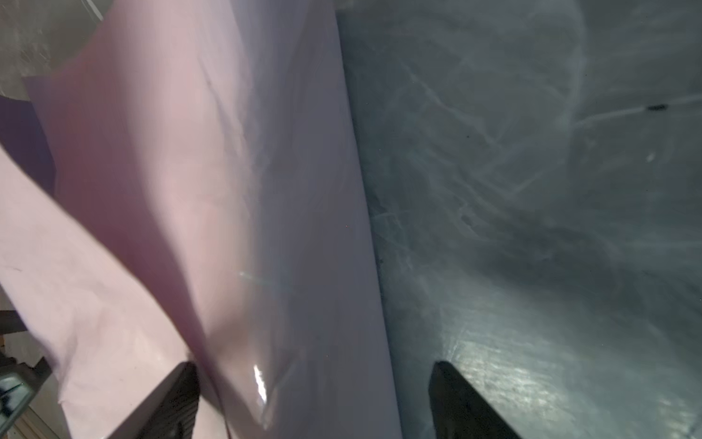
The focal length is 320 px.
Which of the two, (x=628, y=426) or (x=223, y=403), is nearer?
(x=223, y=403)

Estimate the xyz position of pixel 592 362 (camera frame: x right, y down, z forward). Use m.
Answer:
(0.080, 0.045, 0.122)

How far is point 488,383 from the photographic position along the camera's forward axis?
0.14m

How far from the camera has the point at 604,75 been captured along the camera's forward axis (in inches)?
4.16

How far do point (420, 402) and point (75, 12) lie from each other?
367 mm

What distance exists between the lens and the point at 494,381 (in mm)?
137

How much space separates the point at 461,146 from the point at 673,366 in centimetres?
8.9

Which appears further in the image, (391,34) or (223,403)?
(391,34)

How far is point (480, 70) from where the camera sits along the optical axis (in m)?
0.12

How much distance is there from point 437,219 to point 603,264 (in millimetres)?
52

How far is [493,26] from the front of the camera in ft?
0.38

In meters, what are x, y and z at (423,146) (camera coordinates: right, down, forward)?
(0.029, -0.028, 0.132)

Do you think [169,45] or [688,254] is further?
[688,254]

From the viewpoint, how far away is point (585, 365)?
0.12 m

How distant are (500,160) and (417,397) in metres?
0.10

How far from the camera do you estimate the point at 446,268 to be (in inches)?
5.40

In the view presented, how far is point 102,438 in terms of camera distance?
0.14m
